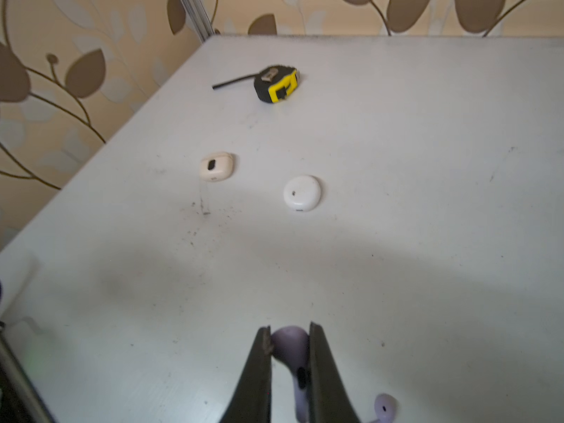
> does pixel (8, 80) sit closer to the lens than pixel (256, 250) does
Reply YES or NO.
NO
> Work out how far the lilac earbud at (292, 347) is from the camera's viewpoint.
9 cm
> Need depth of the table at (454, 183) from the camera.
28 cm
> what is distance of pixel (21, 212) to the camera
49 cm
> Depth-wise, which is further back, pixel (166, 329) or pixel (332, 365)?
pixel (166, 329)
> Camera distance of pixel (308, 212)?
31 cm
> What's the depth to pixel (153, 162)?
46 cm
